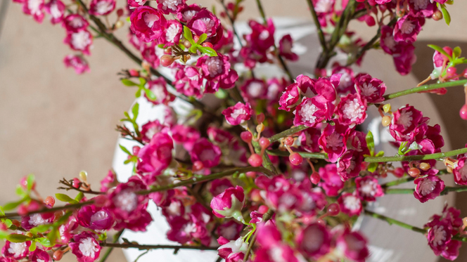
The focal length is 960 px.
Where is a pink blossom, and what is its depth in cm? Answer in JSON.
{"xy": [444, 232], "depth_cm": 54.8}
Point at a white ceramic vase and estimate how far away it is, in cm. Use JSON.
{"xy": [380, 234], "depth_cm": 66.7}
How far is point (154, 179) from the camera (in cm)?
48.0
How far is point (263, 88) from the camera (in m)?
0.649
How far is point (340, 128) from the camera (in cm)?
51.1
